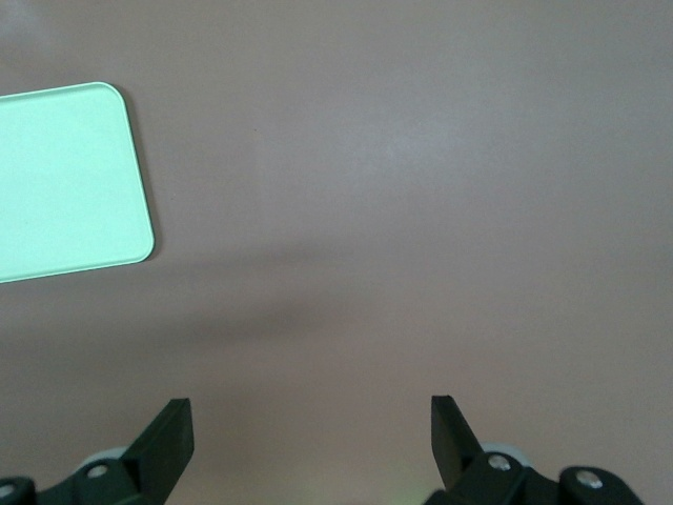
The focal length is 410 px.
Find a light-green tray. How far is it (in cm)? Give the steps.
Location: (74, 205)
Edge pixels: (51, 89), (78, 269)
Apparent size = sqrt((78 - 51)^2 + (269 - 89)^2) = 182 px
Physical size ≈ 26.6 cm
Distance from the camera = focal length * physical size / apparent size = 410 * 26.6 / 182 = 59.9 cm
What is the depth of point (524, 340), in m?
0.639
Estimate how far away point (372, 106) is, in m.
0.588
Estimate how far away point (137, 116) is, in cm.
59.2
